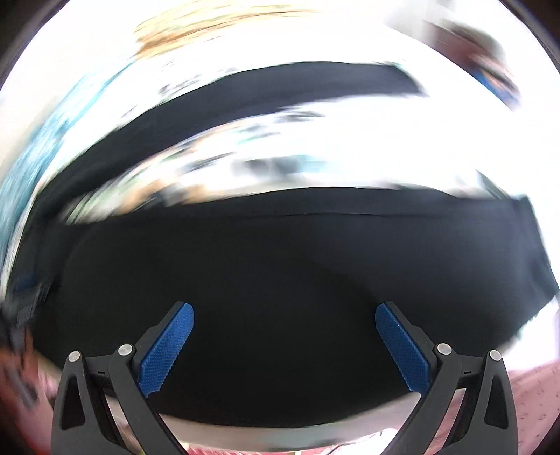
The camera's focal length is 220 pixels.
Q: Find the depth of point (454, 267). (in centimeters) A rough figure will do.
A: 11 centimeters
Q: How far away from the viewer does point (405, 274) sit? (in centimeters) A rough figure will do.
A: 12 centimeters
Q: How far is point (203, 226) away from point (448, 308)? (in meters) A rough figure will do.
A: 0.17 meters
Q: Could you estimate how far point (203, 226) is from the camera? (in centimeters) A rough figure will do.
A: 14 centimeters
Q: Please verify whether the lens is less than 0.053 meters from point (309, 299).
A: no
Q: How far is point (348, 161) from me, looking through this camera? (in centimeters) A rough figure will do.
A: 16 centimeters
